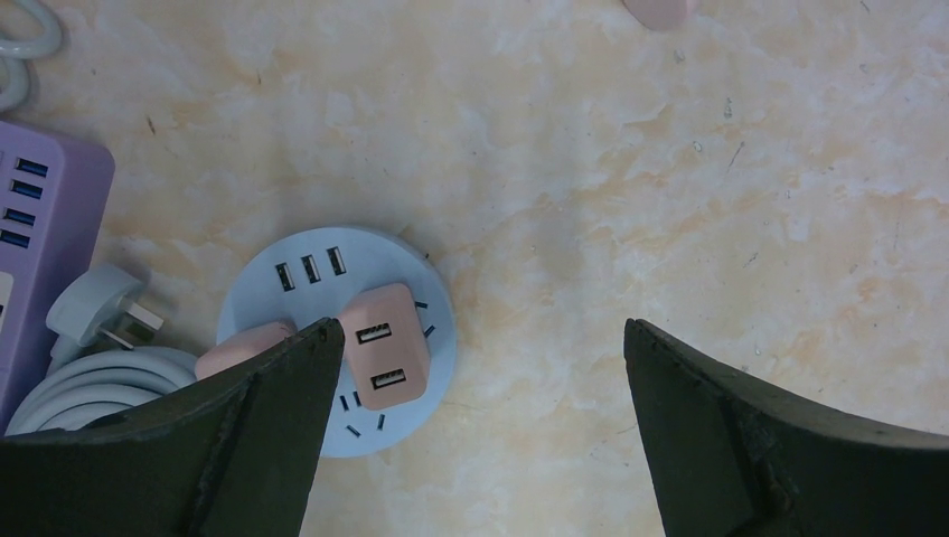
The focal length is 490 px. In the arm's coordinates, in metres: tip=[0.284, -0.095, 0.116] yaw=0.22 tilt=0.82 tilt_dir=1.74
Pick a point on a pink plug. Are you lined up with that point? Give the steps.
Pink plug: pixel (252, 338)
Spot straight below the gripper: (471, 296)
Error right in the image ~ -0.085 m
Error up in the image ~ -0.010 m
Image right, in the arm's axes = (cos(yaw), sin(yaw)) = (cos(0.22), sin(0.22)) = (0.976, 0.218)
Image up, in the arm's axes = (-sin(yaw), cos(yaw)) = (-0.218, 0.976)
Move = error right * image right + error up * image up = -0.085 * (0.976, 0.218) + (-0.010) * (-0.218, 0.976) = (-0.081, -0.028) m
New position = tip + move = (0.284, -0.095) + (-0.081, -0.028) = (0.203, -0.123) m
Distance to move = sqrt((-0.081)**2 + (-0.028)**2) = 0.086 m
Lined up (within 0.02 m)? 0.086 >= 0.02, so no
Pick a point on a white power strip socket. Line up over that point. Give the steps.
White power strip socket: pixel (327, 263)
Spot straight below the gripper: (471, 296)
Error right in the image ~ -0.066 m
Error up in the image ~ 0.018 m
Image right, in the arm's axes = (cos(yaw), sin(yaw)) = (cos(0.22), sin(0.22)) = (0.976, 0.218)
Image up, in the arm's axes = (-sin(yaw), cos(yaw)) = (-0.218, 0.976)
Move = error right * image right + error up * image up = -0.066 * (0.976, 0.218) + 0.018 * (-0.218, 0.976) = (-0.068, 0.003) m
New position = tip + move = (0.284, -0.095) + (-0.068, 0.003) = (0.216, -0.092) m
Distance to move = sqrt((-0.068)**2 + 0.003**2) = 0.068 m
Lined up to begin with (within 0.02 m)? 0.068 >= 0.02, so no
